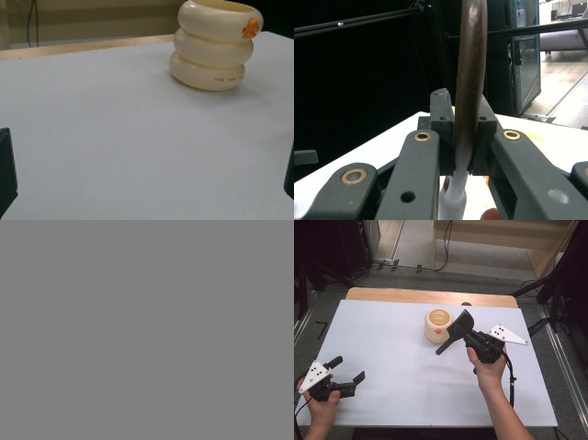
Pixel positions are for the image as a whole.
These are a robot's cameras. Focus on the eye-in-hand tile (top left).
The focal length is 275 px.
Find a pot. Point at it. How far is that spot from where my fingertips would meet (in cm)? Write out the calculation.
Where the fingertips would meet: pixel (145, 138), depth ≈ 11.2 cm
Pot: pixel (216, 43), depth ≈ 32.5 cm
Forward = object depth − fingertip depth = 32.5 − 11.2 = 21.3 cm
Right of the fingertips ≈ 10.3 cm
Down from the fingertips ≈ -11.0 cm
Straight-line distance = √(forward² + right² + down²) = √(21.3² + 10.3² + (-11.0)²) = 26.1 cm
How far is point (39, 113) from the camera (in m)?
0.283
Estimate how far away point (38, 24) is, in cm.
148.5
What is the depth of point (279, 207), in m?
0.205
